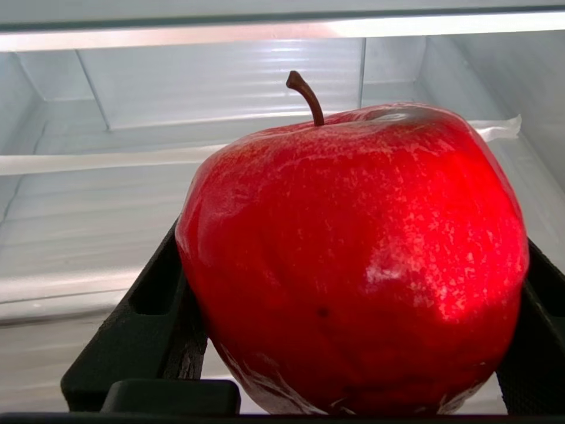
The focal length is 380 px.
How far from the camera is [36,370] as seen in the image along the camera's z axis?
295 mm

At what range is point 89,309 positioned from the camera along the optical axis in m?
0.321

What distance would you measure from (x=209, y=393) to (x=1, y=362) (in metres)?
0.325

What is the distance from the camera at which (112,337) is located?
0.073 metres

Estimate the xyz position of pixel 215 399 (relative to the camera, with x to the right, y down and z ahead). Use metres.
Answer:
(-0.010, 0.029, 0.059)

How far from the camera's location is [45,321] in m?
0.317

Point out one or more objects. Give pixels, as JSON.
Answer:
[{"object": "apple", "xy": [353, 259]}]

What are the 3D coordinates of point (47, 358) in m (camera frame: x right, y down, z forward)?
(-0.178, 0.111, 0.299)

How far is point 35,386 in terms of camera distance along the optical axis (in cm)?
29.0

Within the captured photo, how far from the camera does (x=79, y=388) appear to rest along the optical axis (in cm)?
6.4

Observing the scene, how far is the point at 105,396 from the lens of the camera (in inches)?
2.50

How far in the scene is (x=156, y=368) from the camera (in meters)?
0.067
